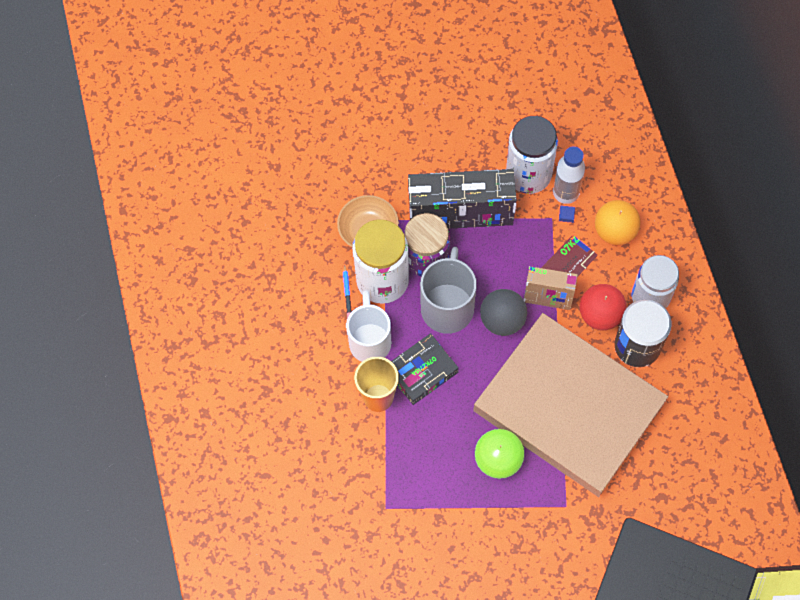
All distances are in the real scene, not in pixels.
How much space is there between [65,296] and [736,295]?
54.28 inches

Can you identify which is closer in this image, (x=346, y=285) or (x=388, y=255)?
(x=388, y=255)

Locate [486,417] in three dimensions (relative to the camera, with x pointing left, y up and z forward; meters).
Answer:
(-0.133, -0.181, 2.228)

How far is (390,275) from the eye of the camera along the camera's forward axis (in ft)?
7.25

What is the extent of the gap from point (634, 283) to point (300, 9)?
76.5 cm

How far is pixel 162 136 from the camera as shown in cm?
243.6

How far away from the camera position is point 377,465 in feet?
7.28

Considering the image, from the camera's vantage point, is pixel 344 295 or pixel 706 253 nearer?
pixel 344 295

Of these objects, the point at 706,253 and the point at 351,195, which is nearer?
the point at 351,195

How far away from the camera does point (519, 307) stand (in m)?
2.24

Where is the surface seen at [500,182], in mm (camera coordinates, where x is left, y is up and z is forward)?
(-159, 186, 2285)

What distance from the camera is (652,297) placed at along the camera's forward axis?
88.06 inches

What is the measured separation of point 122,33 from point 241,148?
0.31 meters

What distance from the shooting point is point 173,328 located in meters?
2.31

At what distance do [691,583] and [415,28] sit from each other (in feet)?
3.43

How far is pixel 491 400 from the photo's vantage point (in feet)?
7.27

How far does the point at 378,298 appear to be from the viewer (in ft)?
7.51
